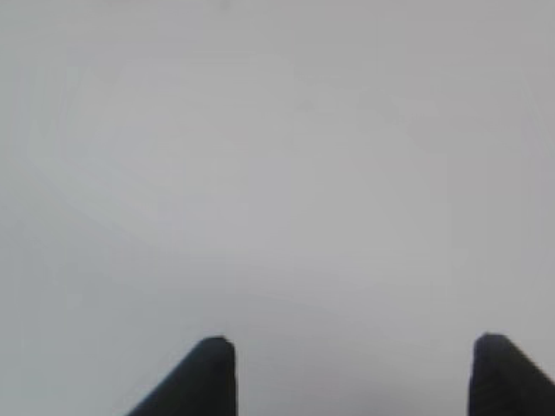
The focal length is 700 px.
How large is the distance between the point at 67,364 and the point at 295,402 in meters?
0.122

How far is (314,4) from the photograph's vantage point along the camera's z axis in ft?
1.295

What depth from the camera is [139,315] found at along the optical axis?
0.382 meters

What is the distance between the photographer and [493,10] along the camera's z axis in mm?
397

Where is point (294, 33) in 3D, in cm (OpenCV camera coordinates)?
(1.0, -9.8, 39.4)

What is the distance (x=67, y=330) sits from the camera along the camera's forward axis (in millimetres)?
381

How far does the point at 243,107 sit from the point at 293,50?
43mm

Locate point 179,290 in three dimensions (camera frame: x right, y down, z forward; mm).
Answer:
(-52, 44, 384)

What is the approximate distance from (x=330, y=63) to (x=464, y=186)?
104mm

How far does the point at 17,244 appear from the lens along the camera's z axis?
0.383m

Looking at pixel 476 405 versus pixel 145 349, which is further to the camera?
pixel 145 349

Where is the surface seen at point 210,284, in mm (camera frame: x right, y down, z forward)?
(-36, 42, 384)

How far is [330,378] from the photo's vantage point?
382 millimetres

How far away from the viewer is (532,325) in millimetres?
386

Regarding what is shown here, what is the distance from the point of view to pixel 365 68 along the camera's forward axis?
1.289 feet

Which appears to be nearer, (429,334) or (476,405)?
(476,405)

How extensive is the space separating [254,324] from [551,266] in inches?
6.74

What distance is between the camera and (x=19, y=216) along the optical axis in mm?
384

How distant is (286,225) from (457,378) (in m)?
0.128

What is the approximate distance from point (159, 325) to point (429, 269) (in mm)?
151

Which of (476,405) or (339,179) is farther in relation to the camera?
(339,179)
